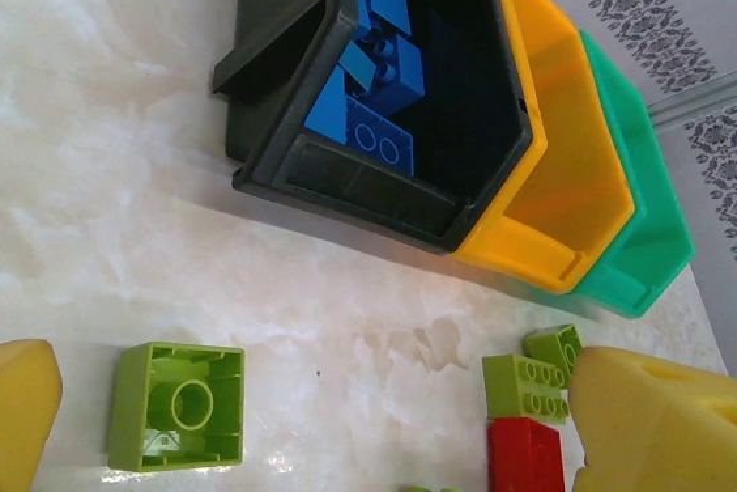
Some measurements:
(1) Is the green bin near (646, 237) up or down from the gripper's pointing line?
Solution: In gripper coordinates, the vertical direction toward the green bin near (646, 237) is down.
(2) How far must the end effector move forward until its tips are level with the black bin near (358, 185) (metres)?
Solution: Still 0.110 m.
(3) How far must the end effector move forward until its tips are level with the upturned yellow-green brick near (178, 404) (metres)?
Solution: Still 0.036 m.
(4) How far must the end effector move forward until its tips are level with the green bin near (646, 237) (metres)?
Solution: Still 0.262 m.
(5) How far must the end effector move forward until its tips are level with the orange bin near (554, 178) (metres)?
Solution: Still 0.230 m.
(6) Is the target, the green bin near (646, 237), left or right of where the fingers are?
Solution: Right, no doubt.
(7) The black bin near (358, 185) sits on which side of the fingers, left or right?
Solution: Right, no doubt.
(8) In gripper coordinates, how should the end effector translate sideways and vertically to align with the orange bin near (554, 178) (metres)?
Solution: You'd move 0.155 m to the right and 0.071 m down.
